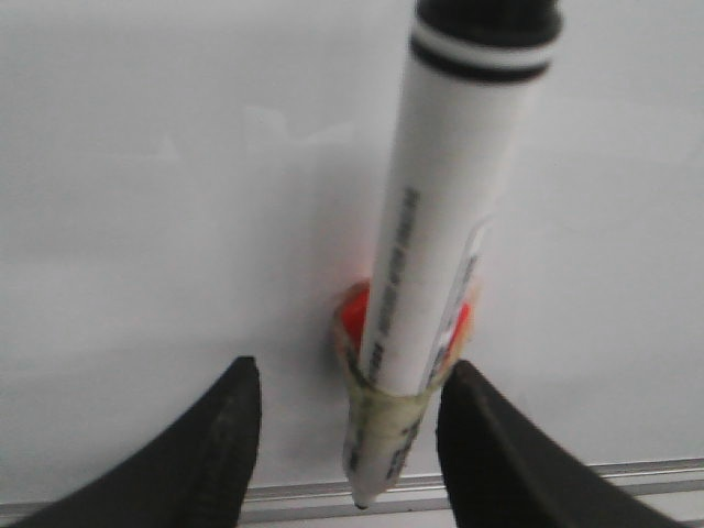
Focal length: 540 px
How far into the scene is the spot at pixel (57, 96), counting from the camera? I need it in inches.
I'd estimate 3.1 inches.
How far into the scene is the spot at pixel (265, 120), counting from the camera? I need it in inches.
I'd estimate 3.3 inches.
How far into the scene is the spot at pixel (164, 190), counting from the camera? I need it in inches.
I'd estimate 3.6 inches.
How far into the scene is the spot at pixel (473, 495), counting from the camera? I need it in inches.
I'd estimate 3.8 inches.
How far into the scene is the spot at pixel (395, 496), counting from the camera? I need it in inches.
I'd estimate 7.5 inches.
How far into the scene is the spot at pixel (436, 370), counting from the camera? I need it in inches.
I'd estimate 3.7 inches.
